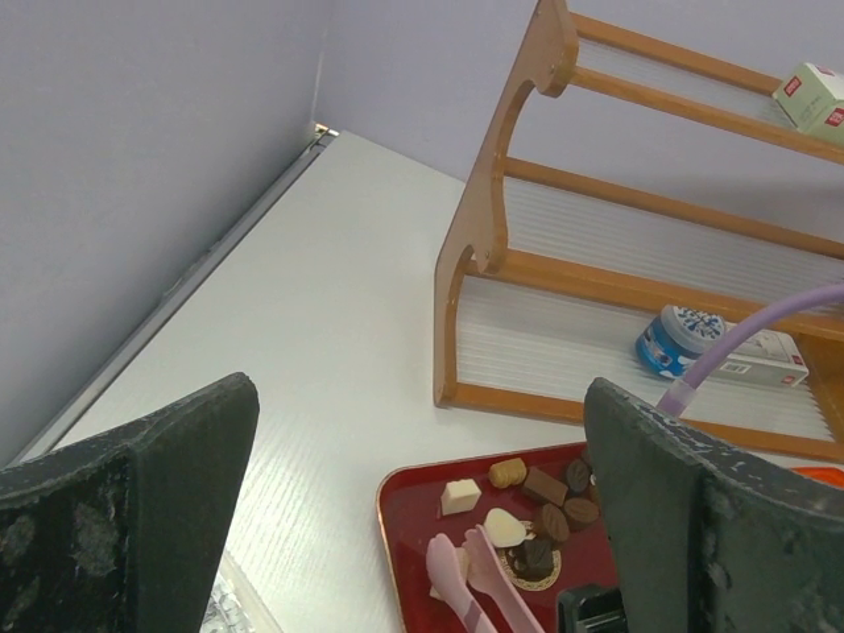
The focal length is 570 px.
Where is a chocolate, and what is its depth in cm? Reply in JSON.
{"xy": [546, 488], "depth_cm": 48.5}
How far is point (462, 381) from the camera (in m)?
0.551
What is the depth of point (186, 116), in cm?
47.1
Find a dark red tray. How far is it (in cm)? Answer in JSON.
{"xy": [409, 491], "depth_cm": 46.6}
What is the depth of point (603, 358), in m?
0.623
